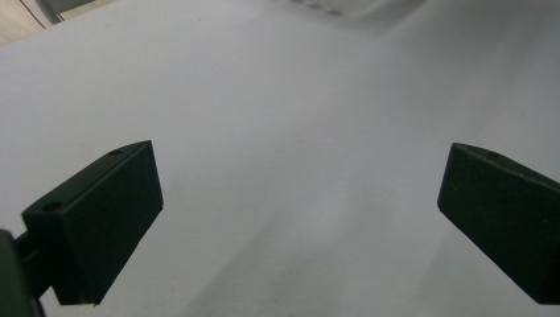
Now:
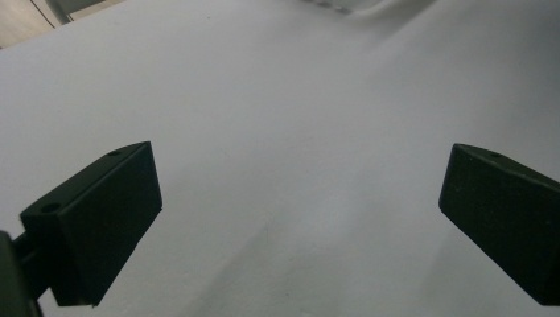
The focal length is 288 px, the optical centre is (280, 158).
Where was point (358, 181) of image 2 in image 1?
[349, 184]
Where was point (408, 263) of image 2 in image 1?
[399, 267]
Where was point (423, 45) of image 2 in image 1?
[414, 46]
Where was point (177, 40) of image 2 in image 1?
[168, 41]
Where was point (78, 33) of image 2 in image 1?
[67, 34]
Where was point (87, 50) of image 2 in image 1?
[76, 51]
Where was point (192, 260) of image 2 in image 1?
[180, 266]
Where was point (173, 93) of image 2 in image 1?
[163, 95]
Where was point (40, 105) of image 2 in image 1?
[26, 107]
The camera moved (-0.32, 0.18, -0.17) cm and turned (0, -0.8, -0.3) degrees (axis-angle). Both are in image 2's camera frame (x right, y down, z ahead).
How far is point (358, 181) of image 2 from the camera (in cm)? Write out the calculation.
In image 1: (349, 184)
Lens distortion: small
With the camera's turn undone = (349, 184) rotated by (0, 0.8, 0.3) degrees = (353, 184)
Shift in x = 353 - 358 = -5 px, too small to triangulate
Estimated depth ≈ 15.7 cm
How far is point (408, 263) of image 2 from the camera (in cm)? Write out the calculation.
In image 1: (399, 267)
Lens distortion: small
With the camera's turn undone = (399, 267) rotated by (0, 0.8, 0.3) degrees = (403, 268)
Shift in x = 403 - 408 = -5 px, too small to triangulate
Estimated depth ≈ 12.7 cm
